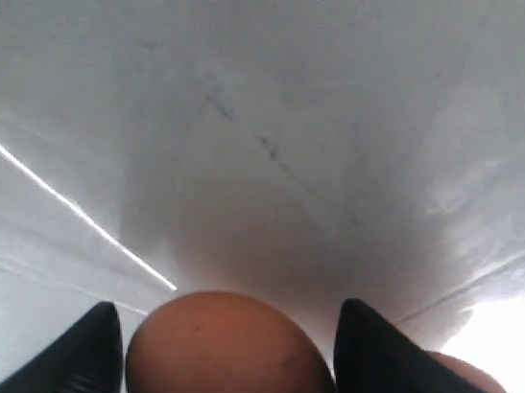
Operator: How far would my fingertips travel in a straight line to get to the brown egg seen at x=230, y=383? Answer in inches.
Robot: 0.9 in.
